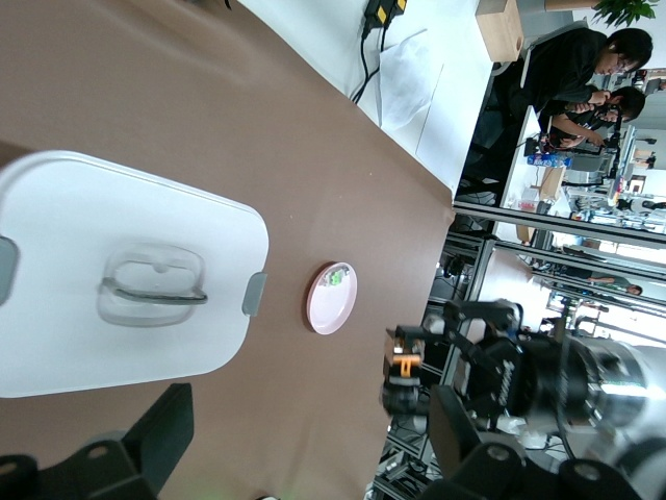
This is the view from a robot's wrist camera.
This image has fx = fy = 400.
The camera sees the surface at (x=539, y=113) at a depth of 2373mm.
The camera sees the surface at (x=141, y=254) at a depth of 438mm.
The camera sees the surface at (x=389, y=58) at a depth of 965mm.
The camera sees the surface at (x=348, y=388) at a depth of 1186mm.
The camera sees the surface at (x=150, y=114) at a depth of 560mm.
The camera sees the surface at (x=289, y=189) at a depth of 811mm.
